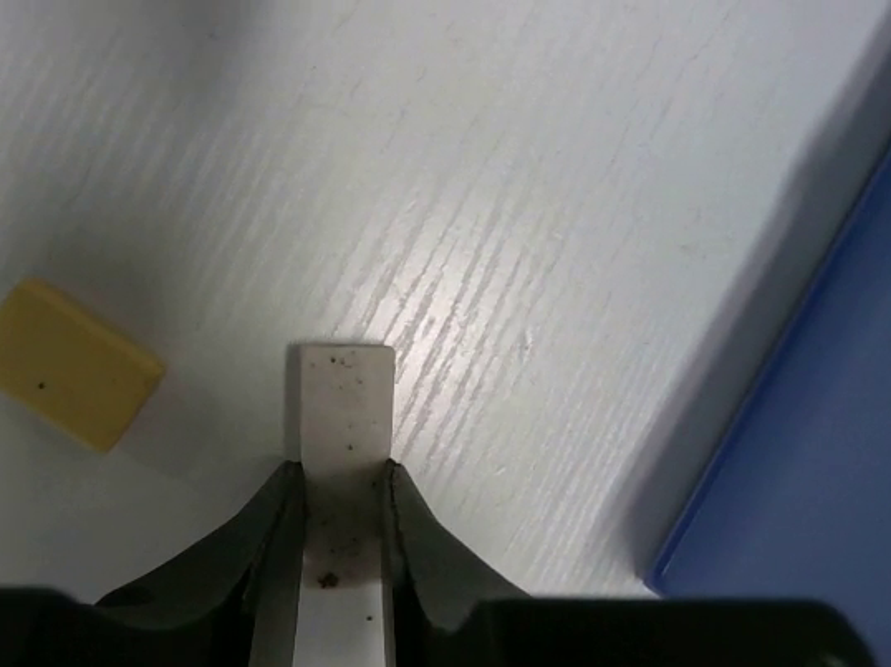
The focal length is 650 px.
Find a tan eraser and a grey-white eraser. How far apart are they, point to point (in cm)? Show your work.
Tan eraser: at (63, 363), depth ≈ 12.8 cm
Grey-white eraser: at (345, 414), depth ≈ 14.4 cm
Difference in the image plane ≈ 5.6 cm
Depth difference = 14.4 - 12.8 = 1.6 cm
Straight-line distance = √(difference in the image plane² + depth difference²) = √(5.6² + 1.6²) = 5.8 cm
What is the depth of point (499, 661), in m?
0.042
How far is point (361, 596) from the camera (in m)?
0.159
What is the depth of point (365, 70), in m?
0.141
